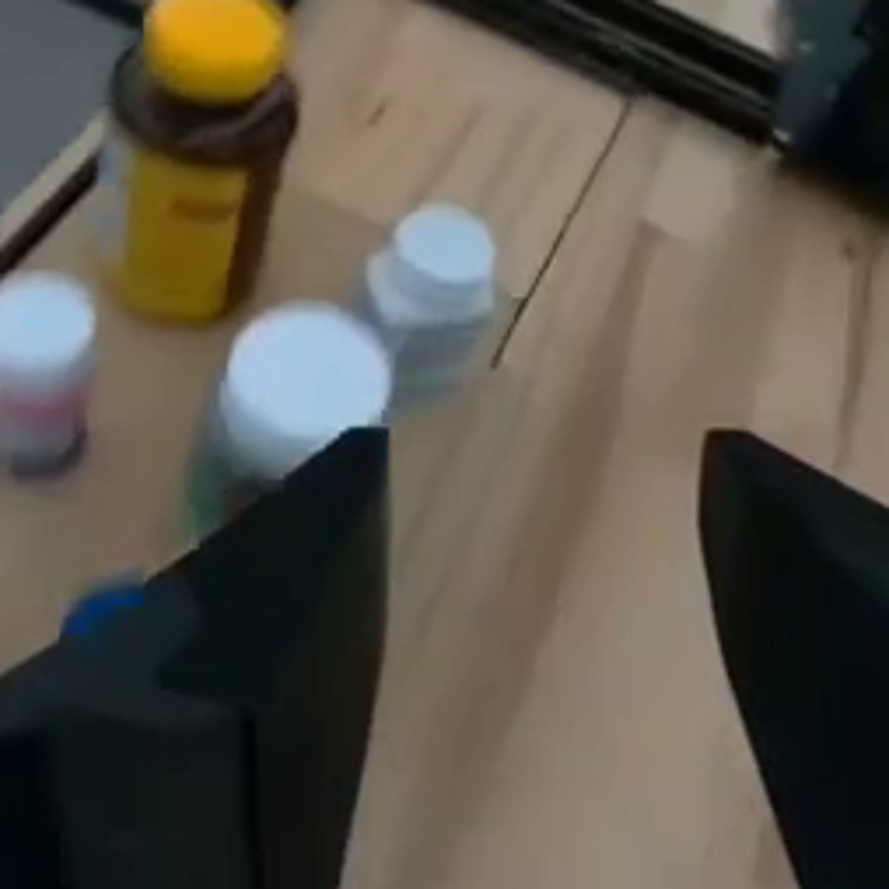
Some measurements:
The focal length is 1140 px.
what depth is the white cap seen at <306, 365> at I'd say 34 centimetres.
what depth is the yellow label seen at <183, 197> at I'd say 42 centimetres.
Please work out how wide the yellow label seen at <183, 197> is. Best guess: 4 centimetres.
How far is the white cap seen at <306, 365> away from the yellow label seen at <183, 197>? Roughly 11 centimetres in a straight line.
